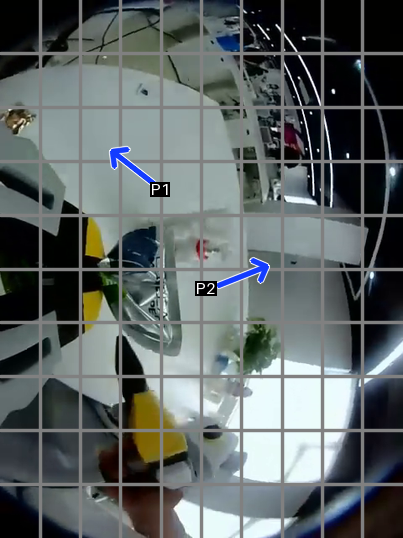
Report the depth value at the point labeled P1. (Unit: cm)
25.4

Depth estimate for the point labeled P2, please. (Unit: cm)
318.4

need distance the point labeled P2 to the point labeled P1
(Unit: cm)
340.8

